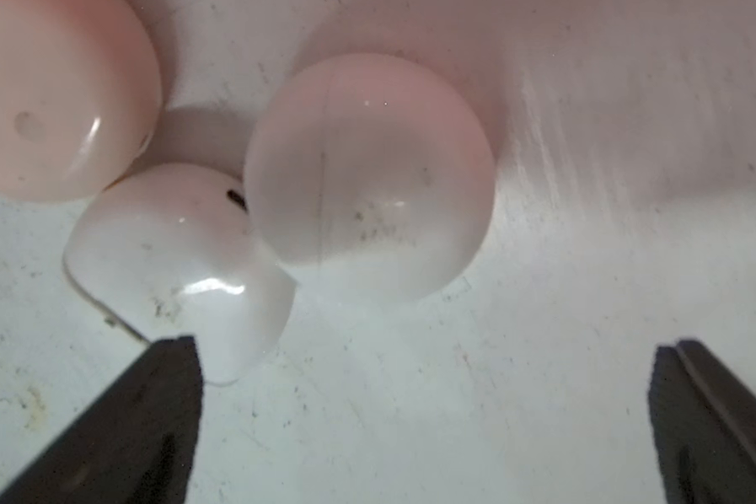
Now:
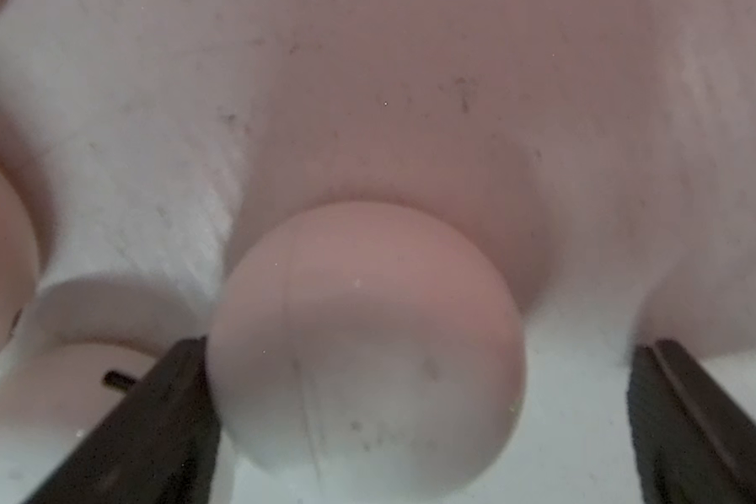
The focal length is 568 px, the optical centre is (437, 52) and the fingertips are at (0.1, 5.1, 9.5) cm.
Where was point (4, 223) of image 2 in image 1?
[144, 62]
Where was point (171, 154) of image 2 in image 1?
[275, 17]
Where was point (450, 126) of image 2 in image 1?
[499, 1]
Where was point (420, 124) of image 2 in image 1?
out of view
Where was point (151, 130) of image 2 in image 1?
out of view
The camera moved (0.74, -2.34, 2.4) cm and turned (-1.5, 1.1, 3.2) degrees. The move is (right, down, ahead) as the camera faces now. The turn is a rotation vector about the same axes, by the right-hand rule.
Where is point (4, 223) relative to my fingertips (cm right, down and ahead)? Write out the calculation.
Same point in image 1: (144, 62)
Lens distortion: small
Corrected for the turn = (144, 62) rotated by (1.5, -1.1, -3.2) degrees = (131, 64)
Shift in y = 64 - 223 = -159 px
Pixels from centre = 64 - 52 = 12 px
Depth = (focal length * move down - pixels from centre * move ahead) / shift = (568 * (-2.34) - 12 * 2.4) / (-159) = (-1329.12 - 28.8) / (-159) = -1357.92 / (-159) = 8.5 cm
Right of the camera: about -6.5 cm
Down from the camera: about 2.4 cm
From the fingertips = (right, down, depth) - fingertips = (-6.5, 2.4, 8.5) - (0.1, 5.1, 9.5) = (-6.6, -2.7, -1.0) cm
Is that point where the fingertips would close? no
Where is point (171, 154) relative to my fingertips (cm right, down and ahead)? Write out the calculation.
Same point in image 1: (275, 17)
Lens distortion: small
Corrected for the turn = (275, 17) rotated by (1.5, -1.1, -3.2) degrees = (261, 11)
Shift in y = 11 - 154 = -143 px
Pixels from centre = 11 - 52 = -41 px
Depth = (focal length * move down - pixels from centre * move ahead) / shift = (568 * (-2.34) - (-41) * 2.4) / (-143) = (-1329.12 - (-98.4)) / (-143) = -1230.72 / (-143) = 8.6 cm
Right of the camera = (x - centre x) * depth / focal length = (171 - 437) * 8.6 / 568 = -4.0 cm
Down from the camera = (y - centre y) * depth / focal length = (154 - 52) * 8.6 / 568 = 1.5 cm
From the fingertips = (right, down, depth) - fingertips = (-4.0, 1.5, 8.6) - (0.1, 5.1, 9.5) = (-4.1, -3.6, -0.9) cm
Is that point where the fingertips would close? no
